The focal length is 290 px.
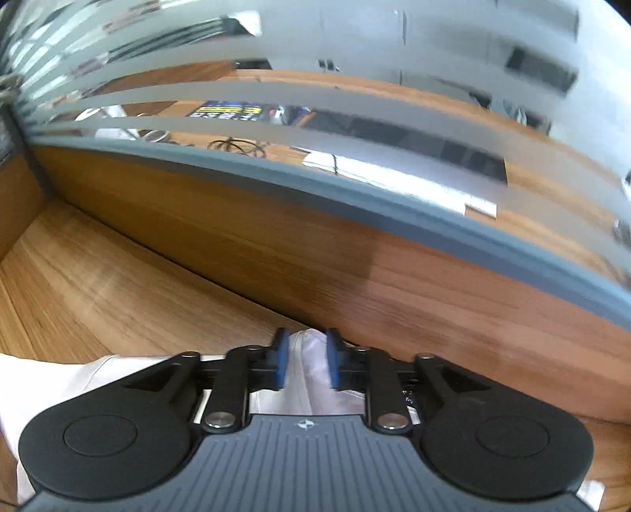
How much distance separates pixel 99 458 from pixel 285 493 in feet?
0.121

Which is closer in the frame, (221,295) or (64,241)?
(221,295)

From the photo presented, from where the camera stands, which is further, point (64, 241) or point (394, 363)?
point (64, 241)

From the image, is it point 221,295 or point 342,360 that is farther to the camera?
point 221,295

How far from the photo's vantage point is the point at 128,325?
0.776 ft

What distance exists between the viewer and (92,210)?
320 mm

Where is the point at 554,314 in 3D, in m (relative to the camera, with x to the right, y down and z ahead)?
(0.134, 0.027, 0.114)

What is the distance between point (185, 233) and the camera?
0.223 meters

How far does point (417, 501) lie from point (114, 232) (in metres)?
0.391

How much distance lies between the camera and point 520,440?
0.042m

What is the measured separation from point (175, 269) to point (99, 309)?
97 millimetres

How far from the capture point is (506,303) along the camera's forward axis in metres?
0.128

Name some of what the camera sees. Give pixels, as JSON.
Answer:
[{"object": "shirt", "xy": [58, 378]}]

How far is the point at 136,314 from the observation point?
0.797 feet

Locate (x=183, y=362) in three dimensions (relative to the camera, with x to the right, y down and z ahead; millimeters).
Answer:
(-38, 30, 82)

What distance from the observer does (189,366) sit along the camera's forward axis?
79mm

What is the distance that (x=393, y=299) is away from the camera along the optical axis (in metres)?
0.167
